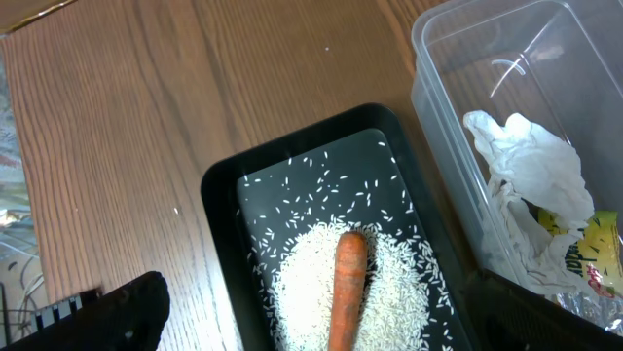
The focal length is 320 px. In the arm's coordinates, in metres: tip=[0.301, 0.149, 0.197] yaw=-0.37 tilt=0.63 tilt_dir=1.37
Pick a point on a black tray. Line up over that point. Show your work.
Black tray: at (219, 195)
Where the gripper would land: (338, 250)
Offset right in the picture ~ -0.114 m
Offset up in the picture ~ 0.049 m
Picture right, in the arm's axes = (cos(yaw), sin(yaw)) = (cos(-0.37), sin(-0.37)) = (0.932, -0.362)
Picture up, in the arm's axes = (-sin(yaw), cos(yaw)) = (0.362, 0.932)
Move = offset right * picture right + offset up * picture up = -0.114 * (0.932, -0.362) + 0.049 * (0.362, 0.932) = (-0.089, 0.087) m
Goal = tip + move = (0.301, 0.149) + (-0.089, 0.087) = (0.212, 0.236) m
Length of the move = sqrt((-0.089)**2 + 0.087**2) = 0.124 m
Lined up before moving (within 0.02 m)? 0.124 >= 0.02, so no
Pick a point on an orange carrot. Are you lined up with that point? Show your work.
Orange carrot: at (348, 283)
Where the gripper would land: (338, 250)
Offset right in the picture ~ 0.007 m
Offset up in the picture ~ -0.027 m
Picture right, in the arm's axes = (cos(yaw), sin(yaw)) = (cos(-0.37), sin(-0.37)) = (0.932, -0.362)
Picture up, in the arm's axes = (-sin(yaw), cos(yaw)) = (0.362, 0.932)
Move = offset right * picture right + offset up * picture up = 0.007 * (0.932, -0.362) + (-0.027) * (0.362, 0.932) = (-0.003, -0.028) m
Goal = tip + move = (0.301, 0.149) + (-0.003, -0.028) = (0.298, 0.121) m
Length of the move = sqrt((-0.003)**2 + (-0.028)**2) = 0.028 m
Lined up (within 0.02 m)? 0.028 >= 0.02, so no
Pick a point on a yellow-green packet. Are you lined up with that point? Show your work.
Yellow-green packet: at (594, 254)
Where the gripper would land: (338, 250)
Offset right in the picture ~ 0.207 m
Offset up in the picture ~ -0.002 m
Picture right, in the arm's axes = (cos(yaw), sin(yaw)) = (cos(-0.37), sin(-0.37)) = (0.932, -0.362)
Picture up, in the arm's axes = (-sin(yaw), cos(yaw)) = (0.362, 0.932)
Move = offset right * picture right + offset up * picture up = 0.207 * (0.932, -0.362) + (-0.002) * (0.362, 0.932) = (0.192, -0.077) m
Goal = tip + move = (0.301, 0.149) + (0.192, -0.077) = (0.493, 0.072) m
Length of the move = sqrt(0.192**2 + (-0.077)**2) = 0.207 m
Lined up (within 0.02 m)? 0.207 >= 0.02, so no
